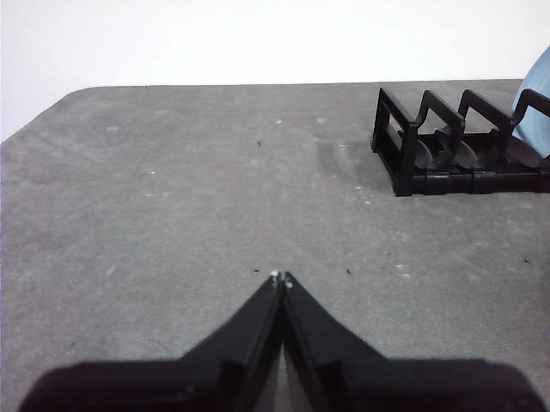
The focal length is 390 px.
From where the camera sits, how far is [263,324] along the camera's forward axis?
0.305 feet

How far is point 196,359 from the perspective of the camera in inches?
3.02

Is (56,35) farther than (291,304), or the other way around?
(56,35)

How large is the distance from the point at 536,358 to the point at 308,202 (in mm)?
227

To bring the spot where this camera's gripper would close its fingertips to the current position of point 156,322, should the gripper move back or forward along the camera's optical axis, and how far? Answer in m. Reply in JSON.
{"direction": "forward", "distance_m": 0.139}

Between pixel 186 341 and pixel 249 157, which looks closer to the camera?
pixel 186 341

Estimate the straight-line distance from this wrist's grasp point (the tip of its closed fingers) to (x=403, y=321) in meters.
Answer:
0.173

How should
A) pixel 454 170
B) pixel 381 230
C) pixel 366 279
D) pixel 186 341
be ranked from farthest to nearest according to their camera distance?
pixel 454 170 → pixel 381 230 → pixel 366 279 → pixel 186 341

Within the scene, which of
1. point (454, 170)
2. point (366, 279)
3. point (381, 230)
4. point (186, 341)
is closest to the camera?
point (186, 341)

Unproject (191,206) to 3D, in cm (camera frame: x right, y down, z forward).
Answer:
(-9.1, 0.0, 39.2)

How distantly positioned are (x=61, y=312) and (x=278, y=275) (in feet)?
0.727

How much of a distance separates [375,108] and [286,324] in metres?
0.578

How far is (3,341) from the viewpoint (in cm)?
25.8

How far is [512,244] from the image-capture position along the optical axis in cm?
34.1

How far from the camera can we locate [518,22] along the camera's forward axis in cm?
71.8

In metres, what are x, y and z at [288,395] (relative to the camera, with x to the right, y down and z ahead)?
(0.004, 0.111, 0.229)

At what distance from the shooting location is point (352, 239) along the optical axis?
0.349m

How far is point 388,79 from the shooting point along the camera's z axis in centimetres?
76.4

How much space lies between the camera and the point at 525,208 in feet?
1.270

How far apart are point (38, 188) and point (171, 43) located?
0.397 metres

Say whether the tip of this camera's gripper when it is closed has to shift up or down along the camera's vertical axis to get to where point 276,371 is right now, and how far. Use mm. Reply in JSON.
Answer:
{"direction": "down", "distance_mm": 24}

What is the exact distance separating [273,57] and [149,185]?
0.416 metres

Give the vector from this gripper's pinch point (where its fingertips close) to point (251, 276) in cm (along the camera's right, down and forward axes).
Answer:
(-2.4, 2.9, 17.6)

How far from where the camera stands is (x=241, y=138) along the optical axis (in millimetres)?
533

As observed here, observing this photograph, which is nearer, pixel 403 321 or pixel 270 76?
pixel 403 321

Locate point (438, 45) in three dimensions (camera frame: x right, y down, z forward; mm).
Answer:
(295, -302, 735)

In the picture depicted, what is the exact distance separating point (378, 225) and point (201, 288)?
0.570ft
